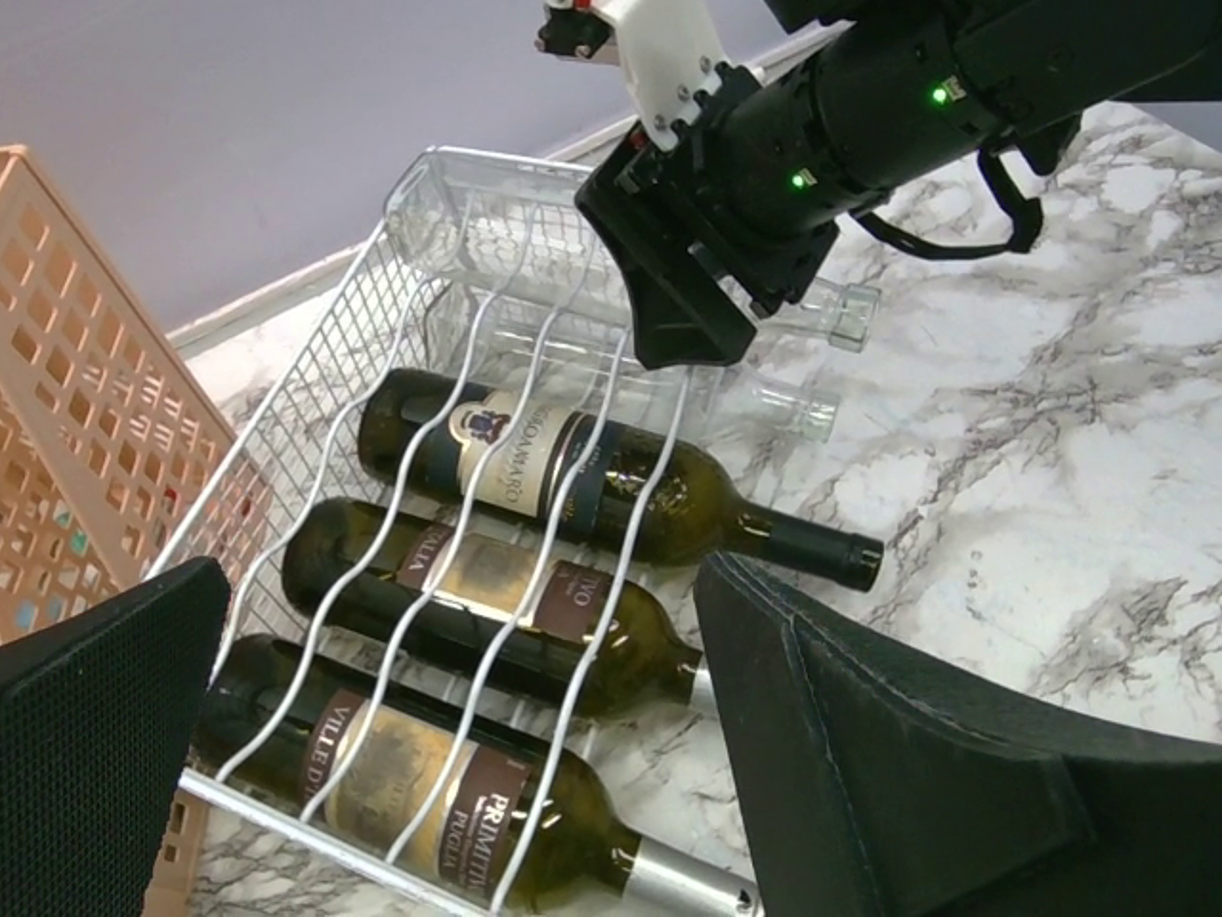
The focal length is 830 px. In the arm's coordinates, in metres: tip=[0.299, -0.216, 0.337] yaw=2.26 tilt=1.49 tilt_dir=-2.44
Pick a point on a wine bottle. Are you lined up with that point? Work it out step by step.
Wine bottle: pixel (646, 667)
Going straight down, the gripper lands at: (563, 847)
Offset right in the picture ≈ 0.043 m
Offset up in the picture ≈ 0.079 m
Picture right, in the arm's axes = (cos(yaw), sin(yaw)) = (cos(2.26), sin(2.26)) = (-0.636, 0.772)
Picture up, in the arm's axes = (-sin(yaw), cos(yaw)) = (-0.772, -0.636)
Move = offset right × picture right + offset up × picture up = 0.043 × (-0.636, 0.772) + 0.079 × (-0.772, -0.636) = (-0.088, -0.017) m
Goal = tip + move = (0.299, -0.216) + (-0.088, -0.017) = (0.211, -0.233) m
Length of the move = √((-0.088)² + (-0.017)²) = 0.090 m
Lined up (within 0.02 m)? 0.090 ≥ 0.02, so no
